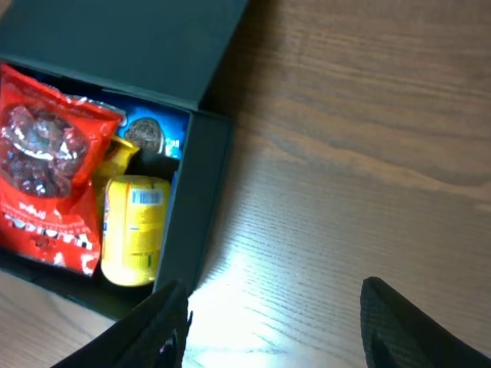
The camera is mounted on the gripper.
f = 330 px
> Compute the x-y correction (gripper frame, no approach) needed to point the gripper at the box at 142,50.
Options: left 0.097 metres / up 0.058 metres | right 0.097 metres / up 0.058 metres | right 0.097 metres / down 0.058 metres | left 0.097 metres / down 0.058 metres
left 0.097 metres / up 0.058 metres
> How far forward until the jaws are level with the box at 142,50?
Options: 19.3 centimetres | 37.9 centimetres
19.3 centimetres
